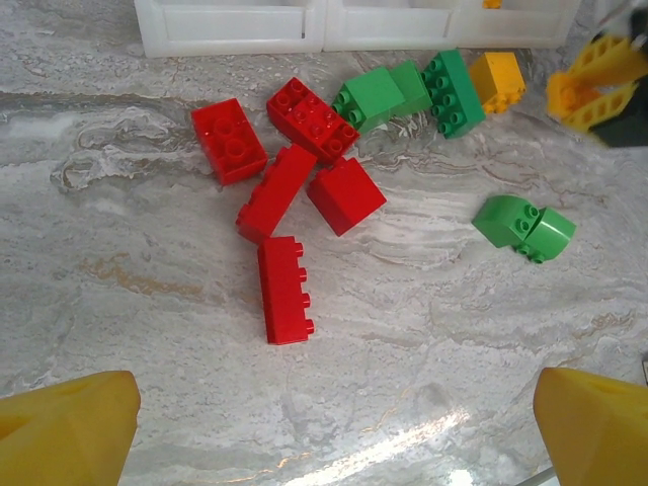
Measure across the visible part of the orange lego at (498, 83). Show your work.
Actual span ≈ 4.9 cm
Edges: (488, 53), (507, 107)
Span in pixels = √((507 − 488)² + (107 − 53)²) = 57 px
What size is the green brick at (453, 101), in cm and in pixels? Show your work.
Actual span ≈ 6.6 cm
Edges: (436, 57), (466, 133)
Span in pixels = √((466 − 436)² + (133 − 57)²) = 82 px
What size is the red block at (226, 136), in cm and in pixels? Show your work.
Actual span ≈ 5.2 cm
Edges: (211, 105), (247, 177)
Span in pixels = √((247 − 211)² + (177 − 105)²) = 80 px
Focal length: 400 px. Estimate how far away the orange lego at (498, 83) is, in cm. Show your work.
Depth = focal length × actual span ÷ span in pixels = 400 × 4.9 ÷ 57 = 34.4 cm
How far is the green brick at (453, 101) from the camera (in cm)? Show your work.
Depth = focal length × actual span ÷ span in pixels = 400 × 6.6 ÷ 82 = 32.2 cm
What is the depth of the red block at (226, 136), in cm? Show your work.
Depth = focal length × actual span ÷ span in pixels = 400 × 5.2 ÷ 80 = 26.0 cm
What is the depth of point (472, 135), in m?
0.35
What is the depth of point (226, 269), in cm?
25.8
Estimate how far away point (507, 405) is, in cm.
29.7
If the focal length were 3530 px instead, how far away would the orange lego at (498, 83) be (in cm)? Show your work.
Depth = focal length × actual span ÷ span in pixels = 3530 × 4.9 ÷ 57 = 303.5 cm
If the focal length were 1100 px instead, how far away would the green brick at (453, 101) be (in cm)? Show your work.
Depth = focal length × actual span ÷ span in pixels = 1100 × 6.6 ÷ 82 = 88.5 cm
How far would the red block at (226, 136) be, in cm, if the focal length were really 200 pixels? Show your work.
Depth = focal length × actual span ÷ span in pixels = 200 × 5.2 ÷ 80 = 13.0 cm
